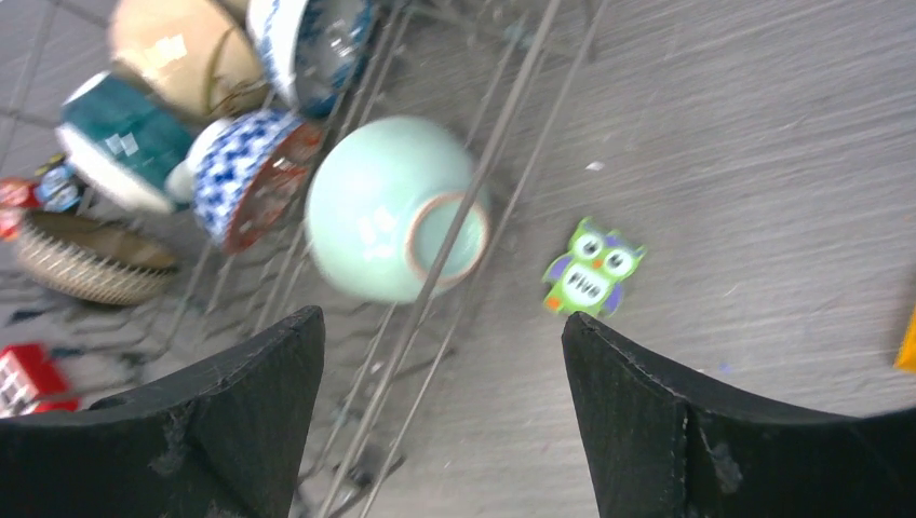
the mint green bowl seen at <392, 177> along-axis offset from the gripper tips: 12.1cm
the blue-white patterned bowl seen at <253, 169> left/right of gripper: left
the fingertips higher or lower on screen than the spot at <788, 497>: higher
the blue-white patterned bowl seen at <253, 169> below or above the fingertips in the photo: above
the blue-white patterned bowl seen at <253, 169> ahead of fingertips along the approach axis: 15.6cm
